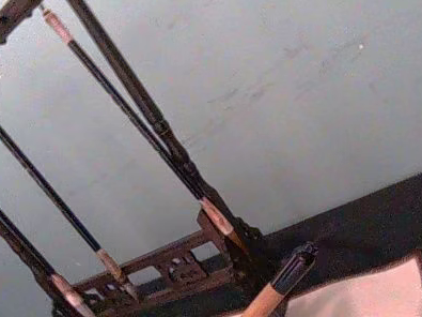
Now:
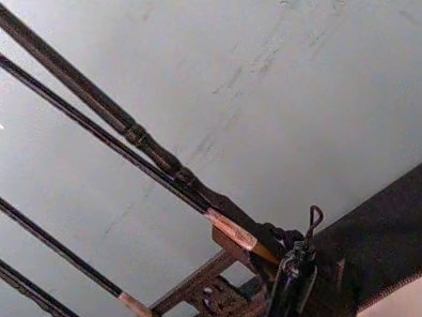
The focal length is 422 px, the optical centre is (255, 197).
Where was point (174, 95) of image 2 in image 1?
[174, 95]
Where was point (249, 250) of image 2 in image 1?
[225, 234]
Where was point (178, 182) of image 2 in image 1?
[185, 171]
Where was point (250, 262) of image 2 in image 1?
[223, 244]
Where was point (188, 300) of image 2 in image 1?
[156, 266]
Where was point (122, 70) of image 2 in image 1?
[134, 61]
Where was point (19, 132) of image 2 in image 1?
[15, 85]
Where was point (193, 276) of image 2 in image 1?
[168, 247]
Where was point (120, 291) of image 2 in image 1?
[99, 247]
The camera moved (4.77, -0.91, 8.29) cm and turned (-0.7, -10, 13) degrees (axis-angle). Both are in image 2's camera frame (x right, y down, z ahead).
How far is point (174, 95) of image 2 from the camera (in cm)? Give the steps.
Match in image 1: (174, 95)
Lens distortion: small
With the camera's turn undone = (174, 95) rotated by (0.7, 10, -13) degrees = (227, 104)
Disparity in x = 227 - 174 = 53 px
Pixels from centre = 227 - 255 = -28 px
Depth = (focal length * move right - pixels from centre * move ahead) / disparity = (422 * 4.77 - (-28) * 8.29) / 53 = (2012.94 - (-232.12)) / 53 = 2245.06 / 53 = 42.4 cm
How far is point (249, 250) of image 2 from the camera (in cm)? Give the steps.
Match in image 1: (225, 234)
Lens distortion: small
With the camera's turn undone = (225, 234) rotated by (0.7, 10, -13) degrees = (307, 226)
Disparity in x = 307 - 249 = 58 px
Pixels from centre = 307 - 255 = 52 px
Depth = (focal length * move right - pixels from centre * move ahead) / disparity = (422 * 4.77 - 52 * 8.29) / 58 = (2012.94 - 431.08) / 58 = 1581.86 / 58 = 27.3 cm
